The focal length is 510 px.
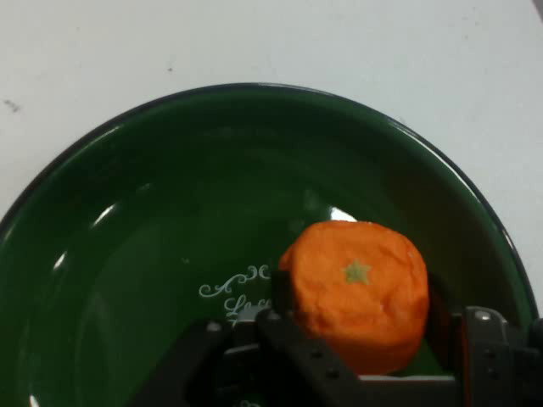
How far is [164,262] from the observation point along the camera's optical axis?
238 millimetres

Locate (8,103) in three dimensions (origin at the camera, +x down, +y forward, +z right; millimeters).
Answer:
(-52, 270, -137)

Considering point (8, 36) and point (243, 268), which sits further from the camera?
point (8, 36)

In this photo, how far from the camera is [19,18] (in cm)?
28.8

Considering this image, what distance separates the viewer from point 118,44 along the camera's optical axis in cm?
28.2

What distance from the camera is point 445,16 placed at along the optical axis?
0.939 ft

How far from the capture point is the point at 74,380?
22.2 cm

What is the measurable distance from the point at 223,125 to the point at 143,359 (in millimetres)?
112

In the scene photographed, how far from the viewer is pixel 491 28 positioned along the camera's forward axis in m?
0.28

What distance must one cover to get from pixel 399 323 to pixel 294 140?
4.62 inches

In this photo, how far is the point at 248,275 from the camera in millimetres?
236

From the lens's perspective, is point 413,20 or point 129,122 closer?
point 129,122

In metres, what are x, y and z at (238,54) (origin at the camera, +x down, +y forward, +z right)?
(-0.081, 0.279, -0.018)

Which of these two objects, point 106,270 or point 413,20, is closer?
point 106,270

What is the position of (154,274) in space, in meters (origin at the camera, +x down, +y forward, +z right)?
(0.033, 0.236, -0.054)

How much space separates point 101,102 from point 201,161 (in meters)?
0.07

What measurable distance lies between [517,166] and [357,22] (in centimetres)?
11.5

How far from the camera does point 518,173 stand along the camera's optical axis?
0.26 metres

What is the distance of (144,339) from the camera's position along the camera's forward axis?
228 millimetres

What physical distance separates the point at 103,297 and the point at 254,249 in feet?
0.23

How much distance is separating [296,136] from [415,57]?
0.09 meters
